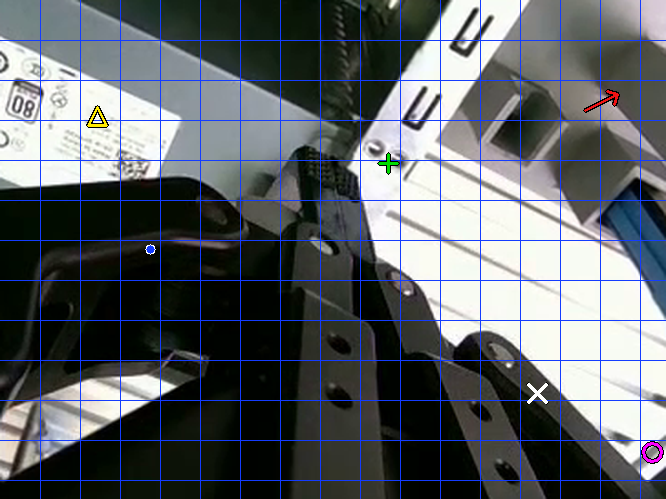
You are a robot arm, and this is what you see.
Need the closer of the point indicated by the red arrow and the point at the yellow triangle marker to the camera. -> point at the yellow triangle marker
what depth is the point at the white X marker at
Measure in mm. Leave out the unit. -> 116
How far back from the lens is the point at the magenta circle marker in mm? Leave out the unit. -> 513
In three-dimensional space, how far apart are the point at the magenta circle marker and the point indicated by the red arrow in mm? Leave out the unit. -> 280
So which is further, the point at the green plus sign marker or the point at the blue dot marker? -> point at the green plus sign marker
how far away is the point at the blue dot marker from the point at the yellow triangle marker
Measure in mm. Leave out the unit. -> 113
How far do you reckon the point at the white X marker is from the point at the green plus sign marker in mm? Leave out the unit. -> 92
